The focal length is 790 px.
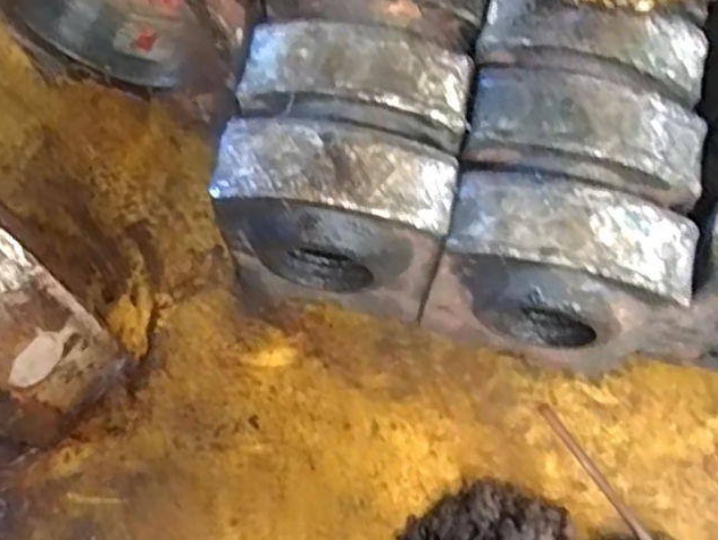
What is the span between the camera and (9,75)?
2.473ft

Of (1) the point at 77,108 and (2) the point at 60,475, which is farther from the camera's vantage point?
(1) the point at 77,108

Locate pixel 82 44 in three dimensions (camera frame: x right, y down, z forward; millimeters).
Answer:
(-243, -198, 692)

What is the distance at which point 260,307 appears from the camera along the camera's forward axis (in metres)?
0.672

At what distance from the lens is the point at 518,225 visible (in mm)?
502

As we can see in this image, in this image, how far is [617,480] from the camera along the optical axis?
630 millimetres

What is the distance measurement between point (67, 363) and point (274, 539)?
21.3cm

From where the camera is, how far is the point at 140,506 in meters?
0.616

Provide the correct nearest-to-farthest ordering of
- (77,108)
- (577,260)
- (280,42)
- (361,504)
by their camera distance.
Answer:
(577,260) → (280,42) → (361,504) → (77,108)

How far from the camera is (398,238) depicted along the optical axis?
532mm

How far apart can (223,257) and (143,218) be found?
8.4cm

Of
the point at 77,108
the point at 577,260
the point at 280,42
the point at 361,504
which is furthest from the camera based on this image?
the point at 77,108

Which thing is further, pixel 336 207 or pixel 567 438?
pixel 567 438

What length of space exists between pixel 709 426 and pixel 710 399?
0.073 feet

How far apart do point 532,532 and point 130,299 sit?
1.239ft

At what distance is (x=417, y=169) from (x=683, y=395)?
310 mm

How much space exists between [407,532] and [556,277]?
243 mm

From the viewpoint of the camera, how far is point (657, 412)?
0.645 meters

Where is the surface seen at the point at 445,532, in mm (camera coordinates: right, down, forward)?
(66, 199, 601)

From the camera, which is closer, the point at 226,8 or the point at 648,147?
the point at 648,147

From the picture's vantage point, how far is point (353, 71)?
1.774 feet

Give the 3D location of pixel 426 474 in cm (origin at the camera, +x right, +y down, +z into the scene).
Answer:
(5.4, 16.2, 62.8)

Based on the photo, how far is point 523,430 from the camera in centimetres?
64.0
